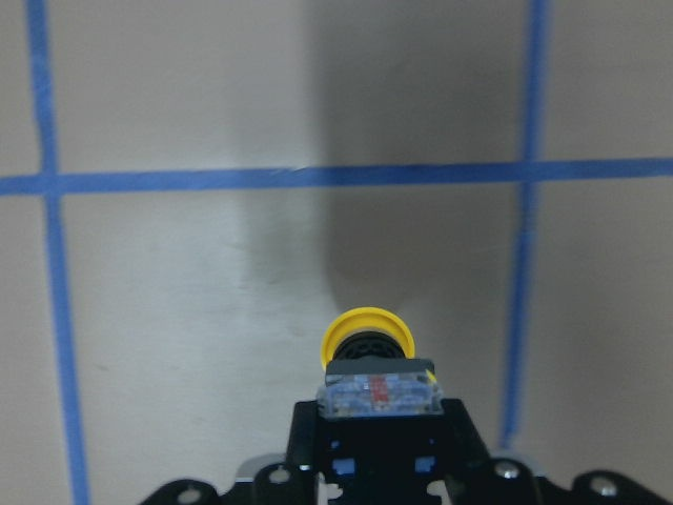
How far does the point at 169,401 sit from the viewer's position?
0.263 meters

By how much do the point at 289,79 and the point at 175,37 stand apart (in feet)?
0.178

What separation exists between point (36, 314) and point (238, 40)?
0.169 meters

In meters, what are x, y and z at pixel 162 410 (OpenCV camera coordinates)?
(-0.098, 0.085, 0.264)

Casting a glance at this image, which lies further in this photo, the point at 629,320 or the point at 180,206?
the point at 629,320

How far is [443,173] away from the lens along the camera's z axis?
0.240m

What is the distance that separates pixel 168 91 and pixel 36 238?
9.8cm

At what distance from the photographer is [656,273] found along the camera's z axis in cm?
25.4

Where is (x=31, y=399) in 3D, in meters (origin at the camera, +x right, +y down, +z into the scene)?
(-0.167, 0.078, 0.260)

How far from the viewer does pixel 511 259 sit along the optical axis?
0.820 feet

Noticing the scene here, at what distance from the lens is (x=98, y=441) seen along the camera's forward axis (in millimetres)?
267

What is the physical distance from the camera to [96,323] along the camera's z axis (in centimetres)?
25.1

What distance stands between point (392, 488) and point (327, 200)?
0.467 ft

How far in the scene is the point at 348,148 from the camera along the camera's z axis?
9.26 inches

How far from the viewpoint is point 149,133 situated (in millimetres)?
231

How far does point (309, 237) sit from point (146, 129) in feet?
0.300

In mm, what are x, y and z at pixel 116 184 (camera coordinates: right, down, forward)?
(-110, -32, 235)

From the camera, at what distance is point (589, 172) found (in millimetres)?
241

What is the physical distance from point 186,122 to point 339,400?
15.3 cm

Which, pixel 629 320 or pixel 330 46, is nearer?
pixel 330 46

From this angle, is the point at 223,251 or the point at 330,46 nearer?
the point at 330,46
